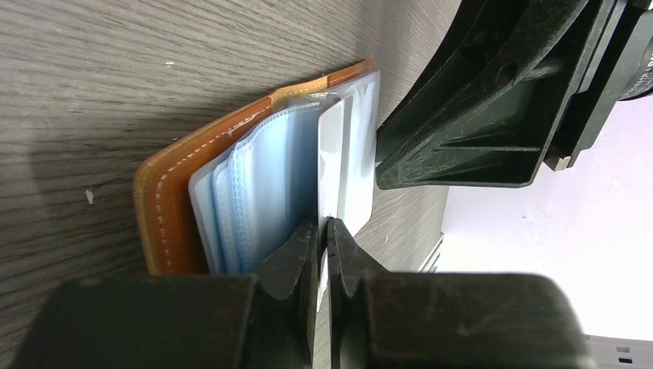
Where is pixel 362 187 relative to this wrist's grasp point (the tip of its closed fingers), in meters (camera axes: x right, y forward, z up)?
(0.022, 0.028, 0.018)

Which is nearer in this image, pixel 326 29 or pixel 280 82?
pixel 280 82

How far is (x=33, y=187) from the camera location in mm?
63

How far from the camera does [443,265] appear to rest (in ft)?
2.183

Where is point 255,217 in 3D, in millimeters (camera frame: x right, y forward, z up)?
(-21, 98, -9)

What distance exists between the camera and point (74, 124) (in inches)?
2.65

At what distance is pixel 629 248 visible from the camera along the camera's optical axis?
51.4 centimetres

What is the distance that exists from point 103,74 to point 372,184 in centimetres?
14.4

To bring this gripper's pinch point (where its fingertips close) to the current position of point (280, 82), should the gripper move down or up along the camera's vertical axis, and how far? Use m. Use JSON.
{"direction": "up", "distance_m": 0.056}

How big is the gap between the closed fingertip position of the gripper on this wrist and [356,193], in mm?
31

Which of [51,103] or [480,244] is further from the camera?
[480,244]

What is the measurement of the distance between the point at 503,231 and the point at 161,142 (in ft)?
2.087

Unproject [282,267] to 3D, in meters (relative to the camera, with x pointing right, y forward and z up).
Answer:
(-0.012, 0.089, -0.022)

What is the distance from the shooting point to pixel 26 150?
6.1cm

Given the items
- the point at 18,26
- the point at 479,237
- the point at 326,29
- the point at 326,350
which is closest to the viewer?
the point at 18,26

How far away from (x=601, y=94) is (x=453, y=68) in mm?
63

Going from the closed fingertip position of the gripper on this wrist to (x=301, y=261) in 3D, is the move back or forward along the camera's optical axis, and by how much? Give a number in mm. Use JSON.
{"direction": "back", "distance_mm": 55}

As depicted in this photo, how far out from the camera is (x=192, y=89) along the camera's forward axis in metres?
0.090

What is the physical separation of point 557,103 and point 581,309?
0.456 ft

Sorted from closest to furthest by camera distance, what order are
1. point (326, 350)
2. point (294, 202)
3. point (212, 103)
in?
point (212, 103) → point (294, 202) → point (326, 350)

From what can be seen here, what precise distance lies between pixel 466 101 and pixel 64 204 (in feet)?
0.487

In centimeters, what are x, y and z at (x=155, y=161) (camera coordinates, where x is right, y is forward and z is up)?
(-4.0, 7.8, 0.6)

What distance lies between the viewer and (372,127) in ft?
0.581

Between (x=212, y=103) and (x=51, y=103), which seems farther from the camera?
(x=212, y=103)

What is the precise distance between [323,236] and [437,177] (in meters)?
0.083

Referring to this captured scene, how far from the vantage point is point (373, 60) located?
19.3 cm

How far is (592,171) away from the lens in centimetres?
52.0
